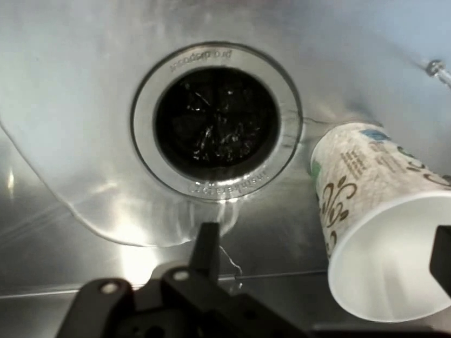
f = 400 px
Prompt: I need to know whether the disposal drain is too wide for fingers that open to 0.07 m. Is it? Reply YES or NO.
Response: YES

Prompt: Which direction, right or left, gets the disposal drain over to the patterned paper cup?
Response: right

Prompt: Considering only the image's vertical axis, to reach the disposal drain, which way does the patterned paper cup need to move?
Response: up

